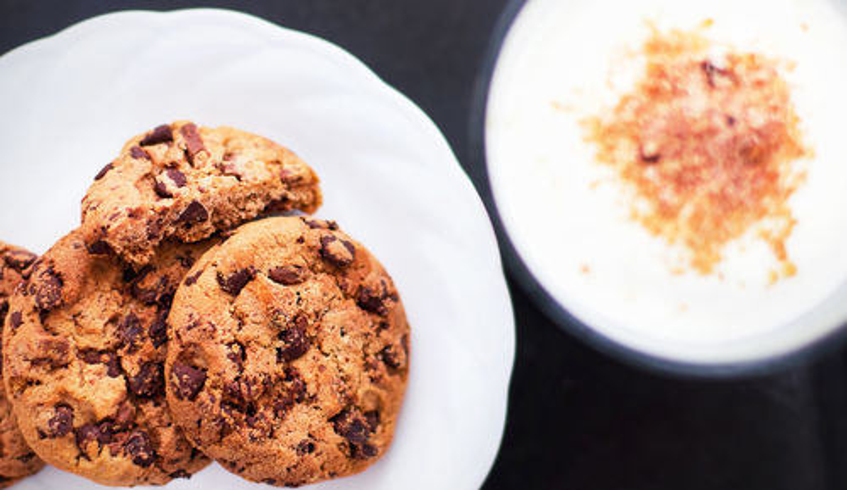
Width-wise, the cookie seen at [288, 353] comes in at 2 in.
